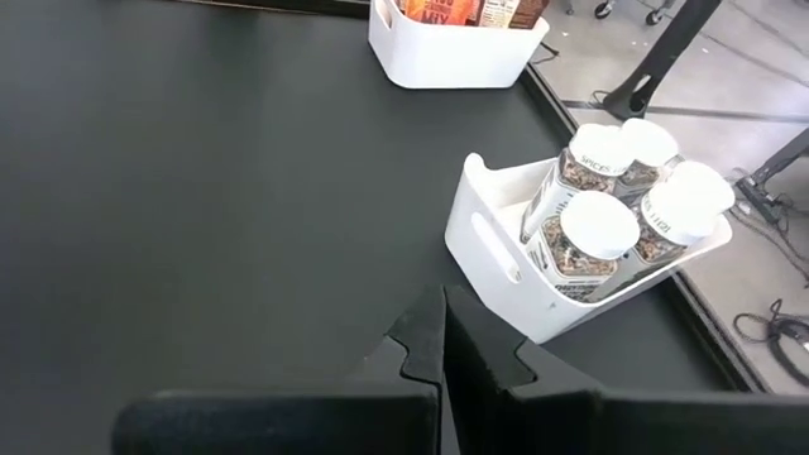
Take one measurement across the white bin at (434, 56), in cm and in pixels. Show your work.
True size ≈ 20.1 cm
Opposite edges: (369, 40), (529, 59)
Size in pixels = √((529 - 369)² + (59 - 40)²) = 161 px
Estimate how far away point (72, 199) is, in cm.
29.8
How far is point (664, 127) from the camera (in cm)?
216.0
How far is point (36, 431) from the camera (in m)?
0.212
